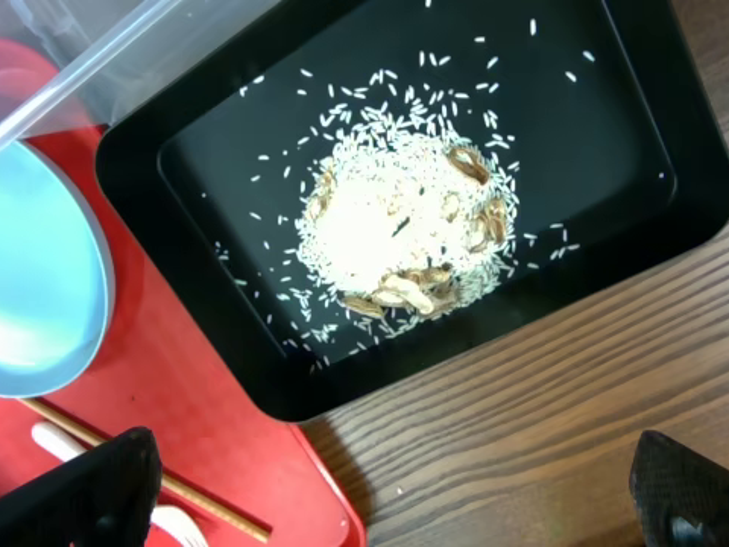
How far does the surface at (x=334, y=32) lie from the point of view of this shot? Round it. 25 centimeters
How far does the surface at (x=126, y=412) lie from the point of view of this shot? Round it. 36 centimeters
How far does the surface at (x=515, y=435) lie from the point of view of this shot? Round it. 31 centimeters
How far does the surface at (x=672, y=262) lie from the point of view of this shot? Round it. 26 centimeters
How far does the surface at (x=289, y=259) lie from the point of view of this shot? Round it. 30 centimeters
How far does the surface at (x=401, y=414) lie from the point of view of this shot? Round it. 32 centimeters
